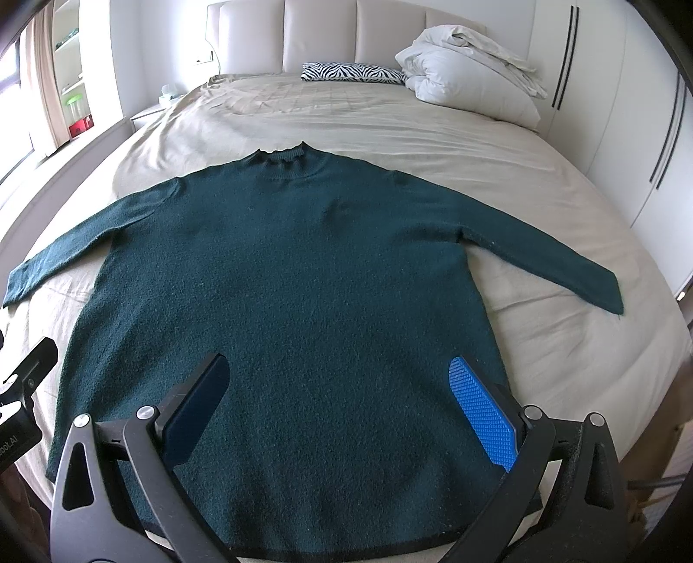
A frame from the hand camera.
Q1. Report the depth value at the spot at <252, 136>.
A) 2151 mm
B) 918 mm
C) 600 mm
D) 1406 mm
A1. C)

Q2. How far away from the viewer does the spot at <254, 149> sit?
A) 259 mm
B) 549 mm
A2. B)

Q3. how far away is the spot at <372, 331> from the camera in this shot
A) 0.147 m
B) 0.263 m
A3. B)

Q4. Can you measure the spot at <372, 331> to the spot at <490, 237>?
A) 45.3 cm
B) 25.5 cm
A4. B)

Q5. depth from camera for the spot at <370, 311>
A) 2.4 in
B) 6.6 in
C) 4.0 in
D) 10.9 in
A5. D)

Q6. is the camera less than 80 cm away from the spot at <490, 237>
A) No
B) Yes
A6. B)

